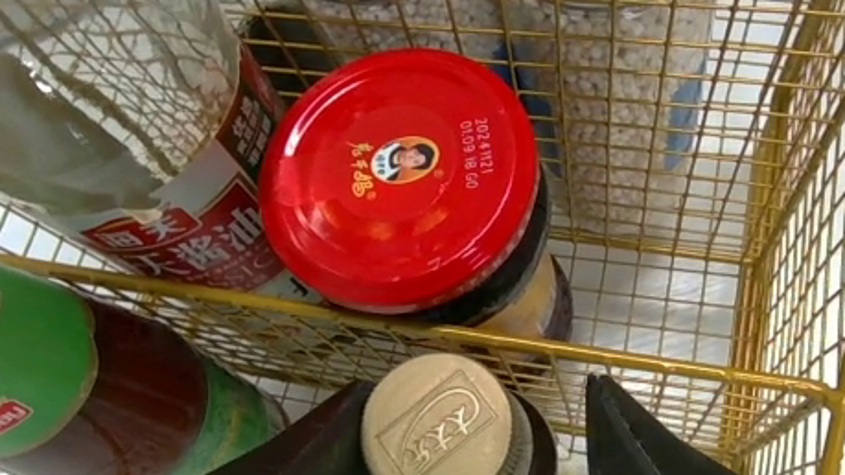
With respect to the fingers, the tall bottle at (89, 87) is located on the left.
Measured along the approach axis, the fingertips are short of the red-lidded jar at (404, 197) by 1.6 in.
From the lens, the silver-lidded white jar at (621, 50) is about 7.3 in away.
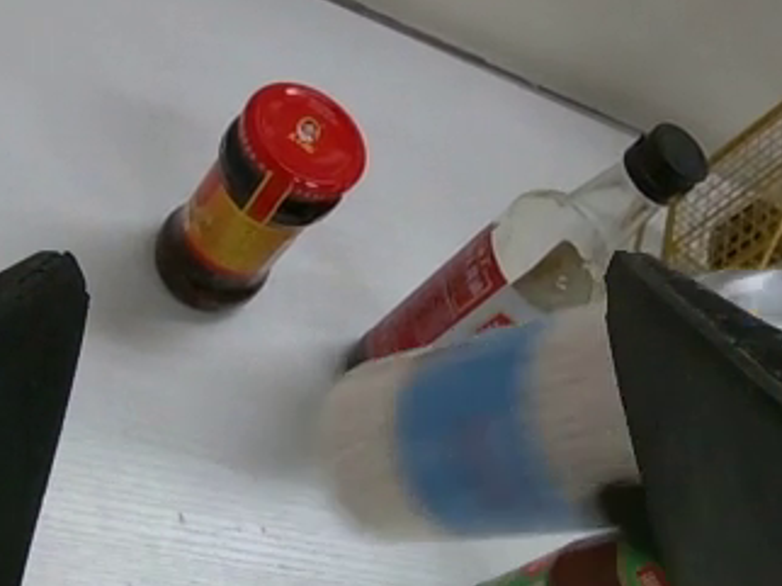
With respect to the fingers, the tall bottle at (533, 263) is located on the right.
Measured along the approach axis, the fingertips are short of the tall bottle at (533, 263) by 6.4 in.
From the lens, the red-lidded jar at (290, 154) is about 17.6 in away.
